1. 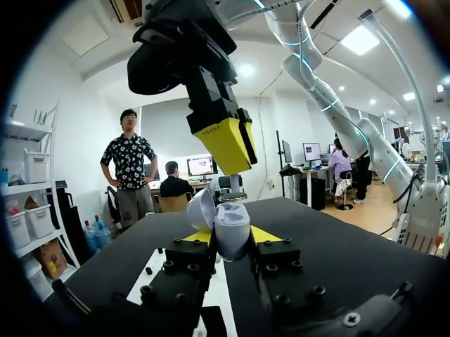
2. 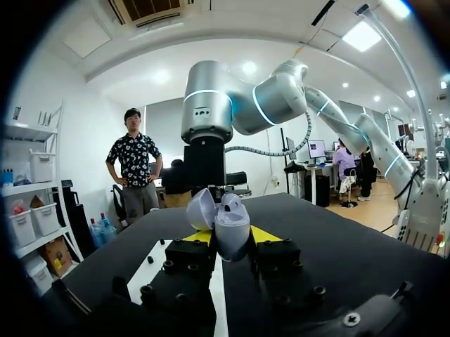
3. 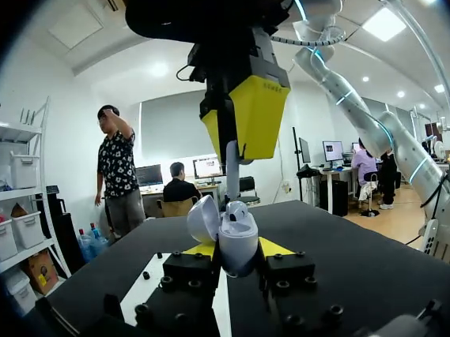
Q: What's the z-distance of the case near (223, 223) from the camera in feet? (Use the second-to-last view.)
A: 0.3 ft
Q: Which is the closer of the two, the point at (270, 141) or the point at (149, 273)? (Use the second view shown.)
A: The point at (149, 273)
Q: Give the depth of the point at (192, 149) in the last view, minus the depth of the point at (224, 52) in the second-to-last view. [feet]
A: 4.5 ft
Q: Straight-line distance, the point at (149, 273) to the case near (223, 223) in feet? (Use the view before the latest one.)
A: 0.7 ft
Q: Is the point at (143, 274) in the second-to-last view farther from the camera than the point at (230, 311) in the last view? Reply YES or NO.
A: YES
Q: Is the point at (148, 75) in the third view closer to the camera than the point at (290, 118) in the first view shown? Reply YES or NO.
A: YES
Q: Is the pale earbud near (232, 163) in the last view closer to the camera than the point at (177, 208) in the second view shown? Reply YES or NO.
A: YES
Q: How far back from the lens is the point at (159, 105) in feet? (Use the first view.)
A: 8.9 ft
